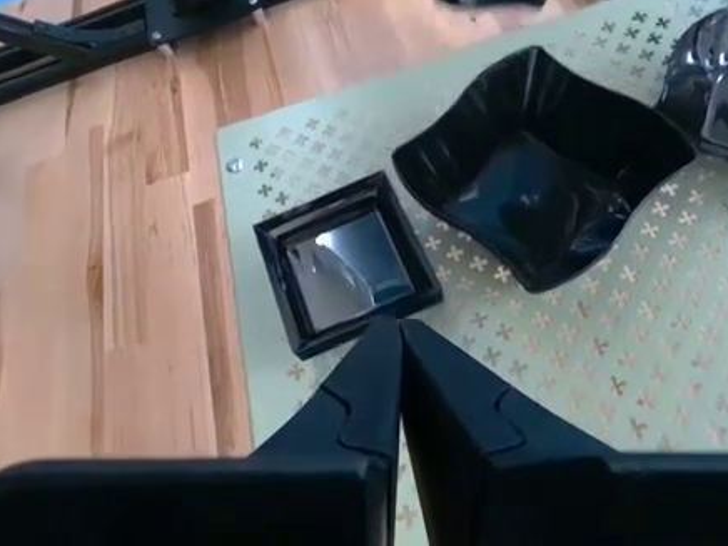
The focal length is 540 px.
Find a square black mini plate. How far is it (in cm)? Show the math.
Position in the image: (351, 276)
Endpoints: (273, 294), (413, 234)
Span in pixels = √((413 - 273)² + (294 - 234)²) = 152 px
Actual span ≈ 6.3 cm
Depth = focal length × actual span / span in pixels = 540 × 6.3 / 152 = 22.4 cm
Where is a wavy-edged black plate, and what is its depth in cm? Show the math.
Position in the image: (536, 164)
Endpoints: (467, 88), (620, 233)
Span in pixels = √((620 - 467)² + (233 - 88)²) = 211 px
Actual span ≈ 8.7 cm
Depth = focal length × actual span / span in pixels = 540 × 8.7 / 211 = 22.3 cm
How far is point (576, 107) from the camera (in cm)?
23.1
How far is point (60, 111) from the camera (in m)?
0.579
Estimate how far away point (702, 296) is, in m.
0.211
